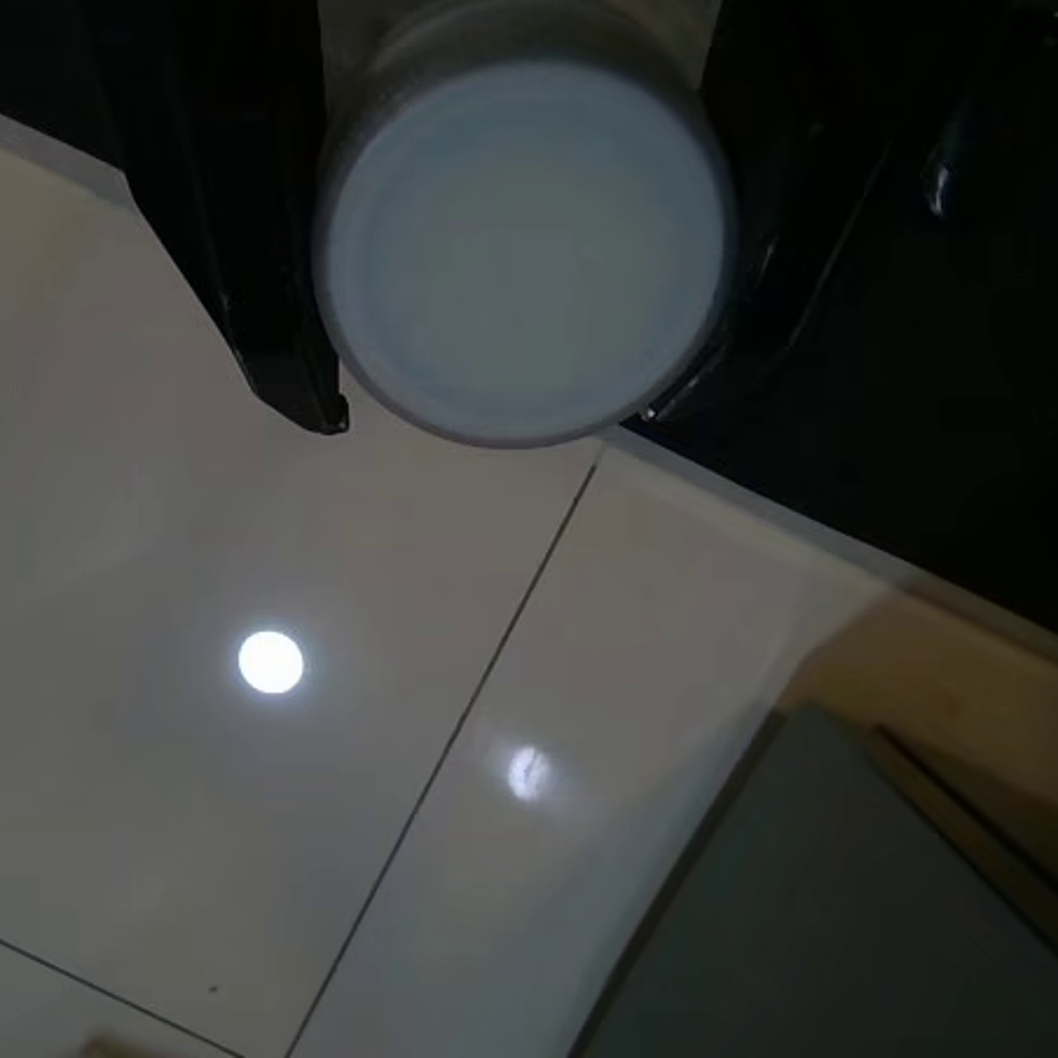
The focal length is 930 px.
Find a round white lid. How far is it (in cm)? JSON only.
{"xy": [520, 260], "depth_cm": 7.2}
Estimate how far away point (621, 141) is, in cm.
6.6
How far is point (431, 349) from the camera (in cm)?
7.6
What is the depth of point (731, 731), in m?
0.723
